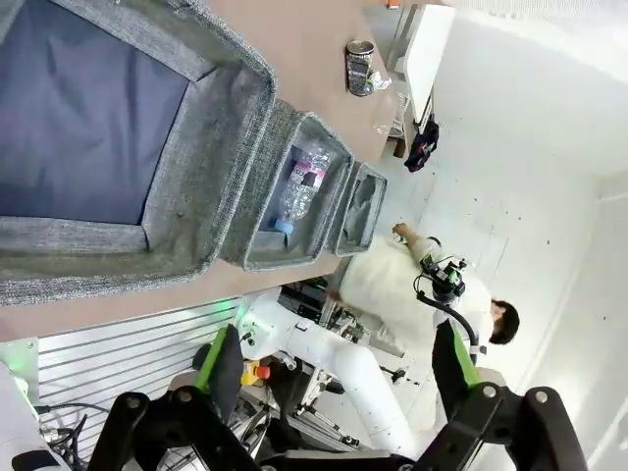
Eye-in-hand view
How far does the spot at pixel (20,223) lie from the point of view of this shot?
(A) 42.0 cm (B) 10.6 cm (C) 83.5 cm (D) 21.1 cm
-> D
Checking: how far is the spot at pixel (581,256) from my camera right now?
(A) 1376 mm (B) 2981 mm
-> B
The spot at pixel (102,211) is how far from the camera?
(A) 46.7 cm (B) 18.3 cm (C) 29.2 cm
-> C
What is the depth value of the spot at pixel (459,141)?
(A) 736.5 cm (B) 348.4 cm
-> B
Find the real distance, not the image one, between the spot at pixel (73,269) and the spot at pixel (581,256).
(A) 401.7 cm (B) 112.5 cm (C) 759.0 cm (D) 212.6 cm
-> A
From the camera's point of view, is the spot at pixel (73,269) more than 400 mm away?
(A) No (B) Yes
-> A
